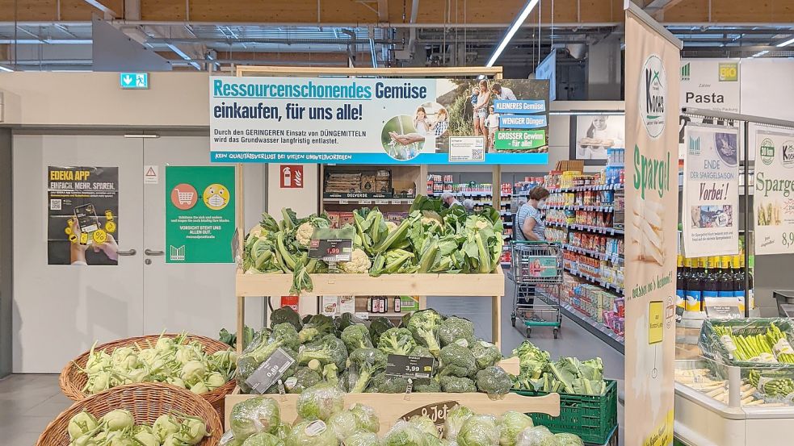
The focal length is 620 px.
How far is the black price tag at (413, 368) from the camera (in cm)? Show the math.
Opposite edges: (386, 365), (433, 369)
Real span ≈ 19.6 cm
Apparent span = sqrt((433 - 386)^2 + (369 - 365)^2) = 47 px
Depth = focal length * real span / apparent span = 620 * 19.6 / 47 = 258.6 cm
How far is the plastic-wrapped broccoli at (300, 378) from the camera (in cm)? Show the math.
Opposite edges: (285, 389), (319, 372)
Real span ≈ 15.3 cm
Apparent span = sqrt((319 - 285)^2 + (389 - 372)^2) = 38 px
Depth = focal length * real span / apparent span = 620 * 15.3 / 38 = 249.6 cm
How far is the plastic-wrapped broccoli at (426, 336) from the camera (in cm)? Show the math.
Opposite edges: (434, 310), (434, 356)
Real span ≈ 20.9 cm
Apparent span = 356 - 310 = 46 px
Depth = focal length * real span / apparent span = 620 * 20.9 / 46 = 281.7 cm
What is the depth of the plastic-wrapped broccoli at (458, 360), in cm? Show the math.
Opposite edges: (438, 359), (475, 359)
Real span ≈ 15.6 cm
Apparent span = 475 - 438 = 37 px
Depth = focal length * real span / apparent span = 620 * 15.6 / 37 = 261.4 cm
